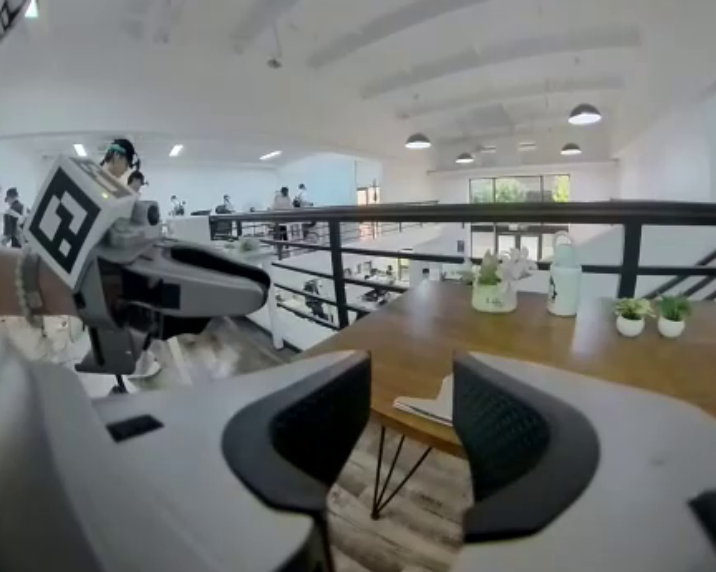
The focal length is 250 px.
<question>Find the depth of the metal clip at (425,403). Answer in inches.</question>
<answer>14.8in</answer>
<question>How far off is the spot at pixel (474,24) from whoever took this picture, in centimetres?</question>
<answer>201.9cm</answer>
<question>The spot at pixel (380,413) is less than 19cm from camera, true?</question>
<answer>nope</answer>
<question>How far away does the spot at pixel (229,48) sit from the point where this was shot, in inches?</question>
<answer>106.2in</answer>
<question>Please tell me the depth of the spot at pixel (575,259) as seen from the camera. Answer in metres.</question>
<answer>0.466m</answer>
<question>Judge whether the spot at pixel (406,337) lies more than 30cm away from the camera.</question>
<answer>yep</answer>
